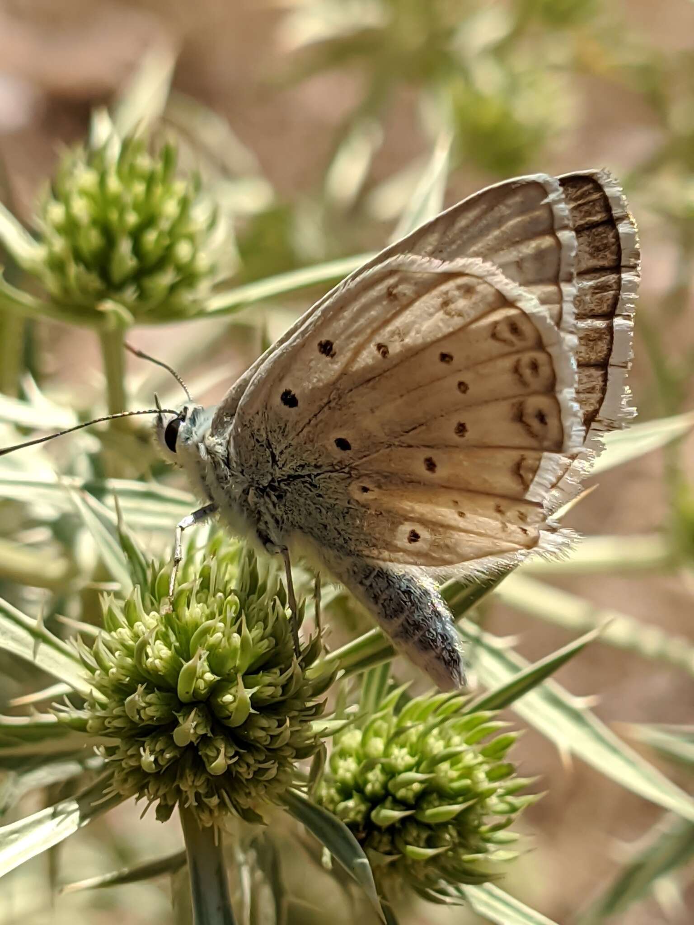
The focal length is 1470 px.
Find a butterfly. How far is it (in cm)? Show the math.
Location: (434, 403)
Edges: (175, 559), (626, 211)
Apparent size = sqrt((626 - 175)^2 + (559 - 211)^2) = 570 px
Actual size ≈ 2.0 cm
Depth = focal length * actual size / apparent size = 1470 * 2.0 / 570 = 5.2 cm
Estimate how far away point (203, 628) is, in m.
0.048
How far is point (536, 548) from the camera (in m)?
0.051
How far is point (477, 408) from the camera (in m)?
0.051
